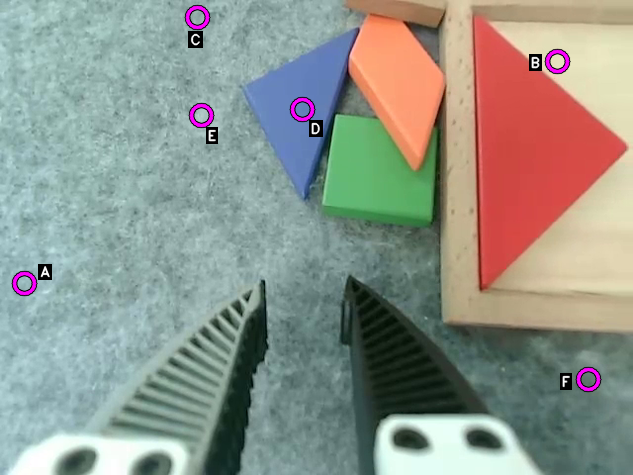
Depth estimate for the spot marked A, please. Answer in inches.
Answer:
5.8 inches
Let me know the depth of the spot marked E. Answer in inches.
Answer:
6.2 inches
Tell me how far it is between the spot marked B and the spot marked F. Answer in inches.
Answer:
4.1 inches
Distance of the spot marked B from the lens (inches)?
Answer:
6.0 inches
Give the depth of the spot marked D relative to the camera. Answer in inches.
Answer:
5.9 inches
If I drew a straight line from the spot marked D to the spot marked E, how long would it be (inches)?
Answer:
1.4 inches
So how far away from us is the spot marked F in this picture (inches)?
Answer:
5.3 inches
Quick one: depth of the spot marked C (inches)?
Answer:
6.5 inches
